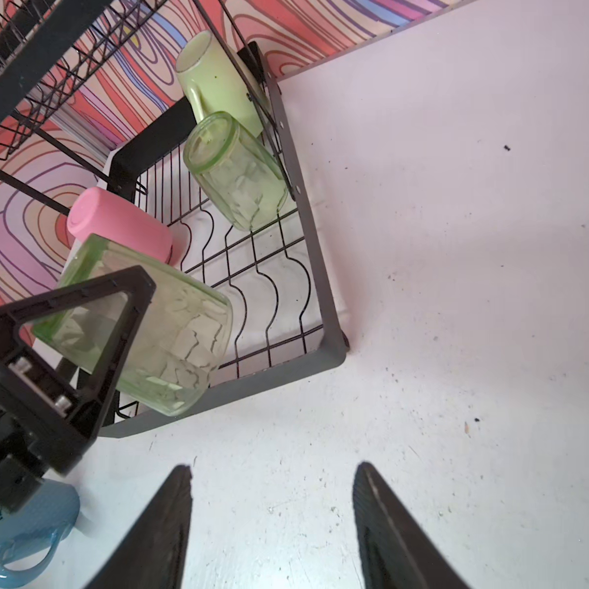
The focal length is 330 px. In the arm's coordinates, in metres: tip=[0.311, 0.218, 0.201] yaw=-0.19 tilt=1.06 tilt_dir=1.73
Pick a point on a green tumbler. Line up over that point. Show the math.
Green tumbler: at (180, 347)
Where the gripper would land: (400, 480)
Gap right in the image ≈ -0.076 m
Gap up in the image ≈ 0.064 m
Image right, in the arm's axes = (cos(yaw), sin(yaw)) = (cos(-0.19), sin(-0.19)) = (0.982, -0.189)
Image up, in the arm's axes = (-sin(yaw), cos(yaw)) = (0.189, 0.982)
Move = gap right * image right + gap up * image up = -0.076 * (0.982, -0.189) + 0.064 * (0.189, 0.982) = (-0.063, 0.077) m
Target = tip + move = (0.311, 0.218) + (-0.063, 0.077) = (0.248, 0.295) m
Distance to move = sqrt((-0.063)^2 + 0.077^2) = 0.099 m
Already lined up (within 0.02 m)? 0.099 >= 0.02, so no
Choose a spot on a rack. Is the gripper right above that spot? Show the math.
Rack: at (325, 305)
Where the gripper would land: (400, 480)
Gap right in the image ≈ -0.021 m
Gap up in the image ≈ 0.111 m
Image right, in the arm's axes = (cos(yaw), sin(yaw)) = (cos(-0.19), sin(-0.19)) = (0.982, -0.189)
Image up, in the arm's axes = (-sin(yaw), cos(yaw)) = (0.189, 0.982)
Move = gap right * image right + gap up * image up = -0.021 * (0.982, -0.189) + 0.111 * (0.189, 0.982) = (0.000, 0.113) m
Target = tip + move = (0.311, 0.218) + (0.000, 0.113) = (0.311, 0.331) m
Distance to move = sqrt(0.000^2 + 0.113^2) = 0.113 m
Lined up (within 0.02 m)? 0.113 >= 0.02, so no
